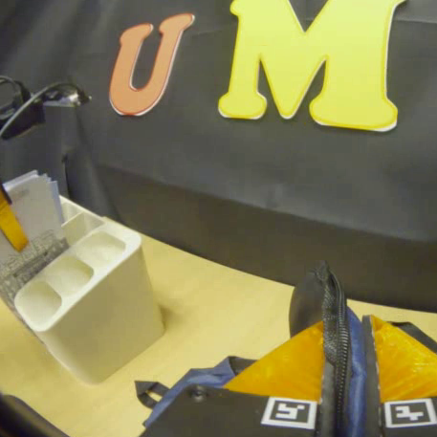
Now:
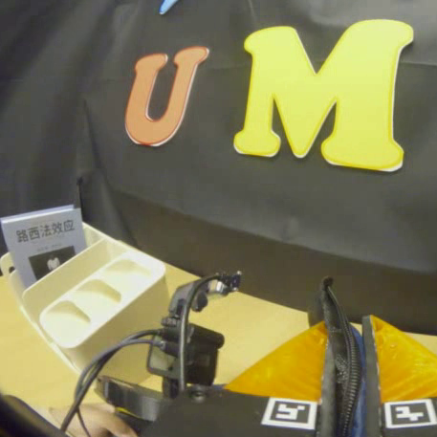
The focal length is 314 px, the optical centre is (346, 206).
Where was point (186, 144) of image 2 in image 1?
[170, 112]
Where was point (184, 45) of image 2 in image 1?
[169, 14]
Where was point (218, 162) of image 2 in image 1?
[202, 128]
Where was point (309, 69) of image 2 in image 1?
[297, 28]
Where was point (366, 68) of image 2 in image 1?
[358, 25]
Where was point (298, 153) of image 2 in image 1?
[285, 114]
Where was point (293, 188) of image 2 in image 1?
[279, 152]
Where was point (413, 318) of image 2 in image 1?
[406, 293]
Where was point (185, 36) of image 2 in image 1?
[171, 5]
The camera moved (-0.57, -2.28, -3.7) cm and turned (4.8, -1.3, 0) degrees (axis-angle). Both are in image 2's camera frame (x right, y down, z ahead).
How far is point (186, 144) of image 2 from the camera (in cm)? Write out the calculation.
Same point in image 1: (170, 112)
Lens distortion: too large to triangulate
Depth: about 65.7 cm
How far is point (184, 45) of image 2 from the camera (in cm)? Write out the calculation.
Same point in image 1: (169, 14)
Lens distortion: too large to triangulate
Depth: about 65.4 cm
